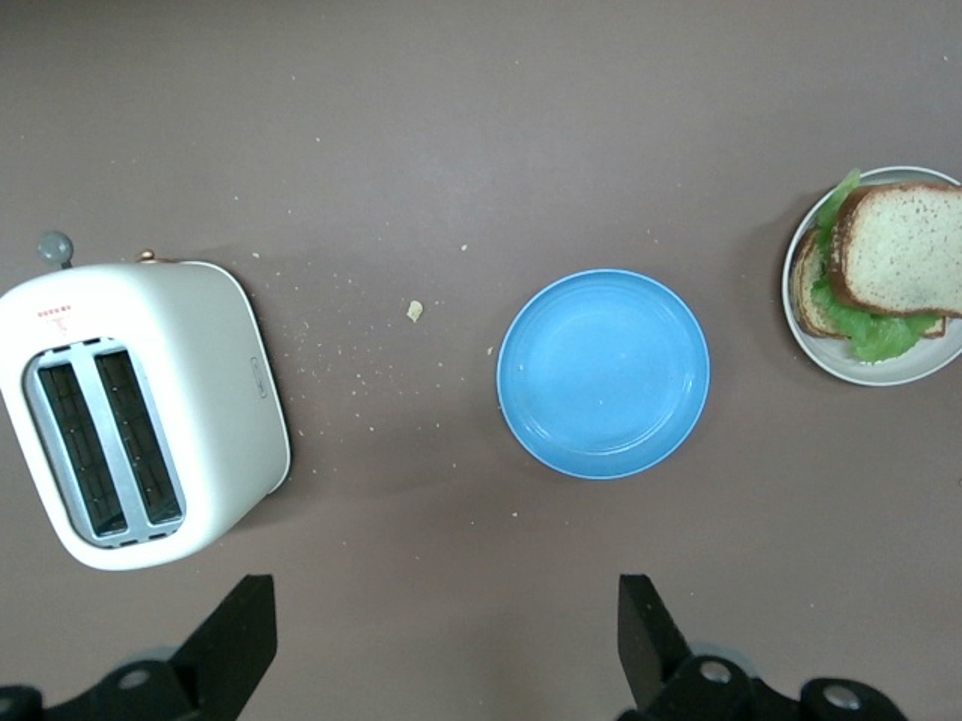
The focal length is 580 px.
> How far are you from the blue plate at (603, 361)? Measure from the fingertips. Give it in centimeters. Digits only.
41.7
